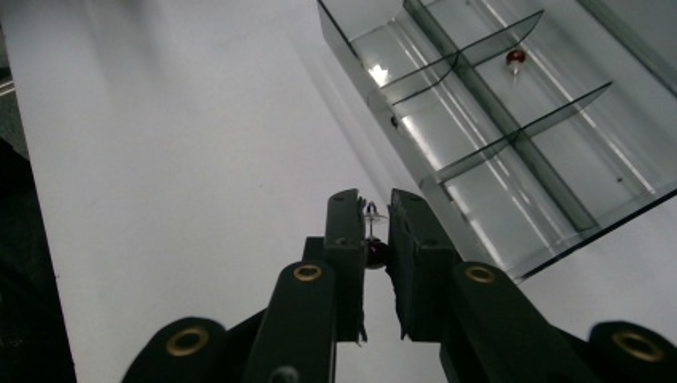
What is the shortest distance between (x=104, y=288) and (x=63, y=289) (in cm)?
2.6

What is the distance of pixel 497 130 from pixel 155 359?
0.679 feet

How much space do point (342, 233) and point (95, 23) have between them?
1.001 feet

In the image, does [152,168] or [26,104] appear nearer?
[152,168]

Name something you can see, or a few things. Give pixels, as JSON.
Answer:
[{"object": "small red-headed pin", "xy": [372, 240]}]

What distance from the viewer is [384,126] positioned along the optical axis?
0.208 metres

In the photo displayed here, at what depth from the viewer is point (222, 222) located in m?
0.206

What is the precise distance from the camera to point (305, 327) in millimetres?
53

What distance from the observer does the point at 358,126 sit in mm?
218

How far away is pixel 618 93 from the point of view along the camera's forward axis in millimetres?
208

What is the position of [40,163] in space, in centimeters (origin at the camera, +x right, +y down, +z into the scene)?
(-20.0, -1.9, 23.1)

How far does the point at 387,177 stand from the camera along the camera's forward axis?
205 mm

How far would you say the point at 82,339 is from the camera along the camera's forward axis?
7.52 inches

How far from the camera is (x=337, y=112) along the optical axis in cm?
22.3

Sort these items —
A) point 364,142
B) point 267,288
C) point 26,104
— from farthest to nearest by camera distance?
1. point 26,104
2. point 364,142
3. point 267,288

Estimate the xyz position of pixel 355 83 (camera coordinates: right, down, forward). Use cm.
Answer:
(1.1, -6.8, 22.0)

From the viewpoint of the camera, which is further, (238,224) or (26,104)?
(26,104)

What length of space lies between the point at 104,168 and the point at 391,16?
8.67 inches
